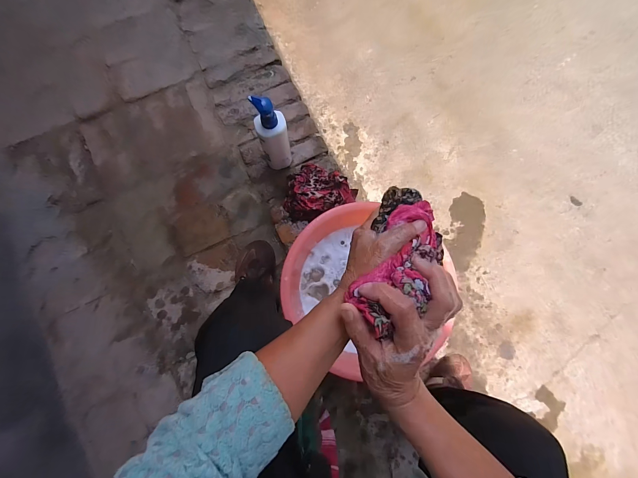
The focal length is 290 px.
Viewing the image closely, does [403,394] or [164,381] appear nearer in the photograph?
[403,394]

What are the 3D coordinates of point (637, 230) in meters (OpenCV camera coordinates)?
(0.958, -0.024, 0.879)

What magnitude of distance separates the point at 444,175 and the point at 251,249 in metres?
0.617

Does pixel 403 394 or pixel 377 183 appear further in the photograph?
pixel 377 183

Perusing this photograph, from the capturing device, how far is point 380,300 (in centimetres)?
24.4

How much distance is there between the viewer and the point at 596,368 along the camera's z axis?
0.802m

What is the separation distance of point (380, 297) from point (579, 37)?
1.295 m

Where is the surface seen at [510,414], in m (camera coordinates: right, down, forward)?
(0.238, 0.219, 0.362)

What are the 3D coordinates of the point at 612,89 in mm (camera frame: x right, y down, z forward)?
(942, -481, 937)

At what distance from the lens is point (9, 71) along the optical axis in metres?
0.777

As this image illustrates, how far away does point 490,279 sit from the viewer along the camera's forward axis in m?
0.837

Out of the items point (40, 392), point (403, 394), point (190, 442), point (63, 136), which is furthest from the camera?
point (63, 136)

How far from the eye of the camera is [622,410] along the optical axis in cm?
78.6

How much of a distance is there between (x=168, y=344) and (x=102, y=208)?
400mm

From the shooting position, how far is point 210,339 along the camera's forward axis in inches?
22.51

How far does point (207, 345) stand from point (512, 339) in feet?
2.644

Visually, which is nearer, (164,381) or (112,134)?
(164,381)

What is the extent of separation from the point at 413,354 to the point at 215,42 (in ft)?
3.185

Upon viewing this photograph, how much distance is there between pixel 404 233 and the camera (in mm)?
292

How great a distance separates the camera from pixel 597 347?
81.1cm

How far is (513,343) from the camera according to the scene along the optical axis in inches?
32.12

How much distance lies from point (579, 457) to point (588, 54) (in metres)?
1.213

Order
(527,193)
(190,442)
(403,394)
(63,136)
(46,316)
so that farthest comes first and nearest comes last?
(527,193), (63,136), (46,316), (403,394), (190,442)
